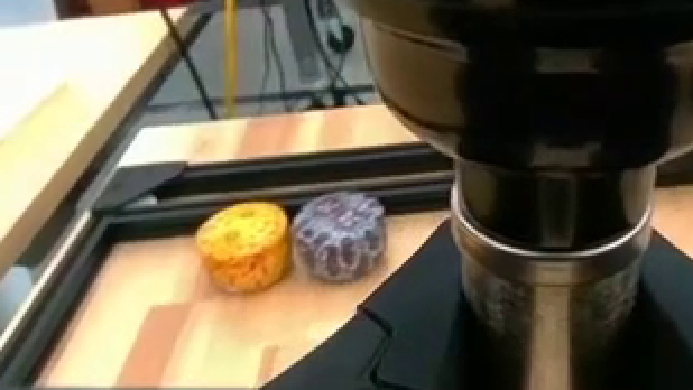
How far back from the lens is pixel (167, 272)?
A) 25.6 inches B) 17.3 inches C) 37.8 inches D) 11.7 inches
B
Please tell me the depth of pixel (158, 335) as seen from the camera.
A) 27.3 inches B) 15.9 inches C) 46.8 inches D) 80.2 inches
B
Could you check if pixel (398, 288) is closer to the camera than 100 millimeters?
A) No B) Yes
B
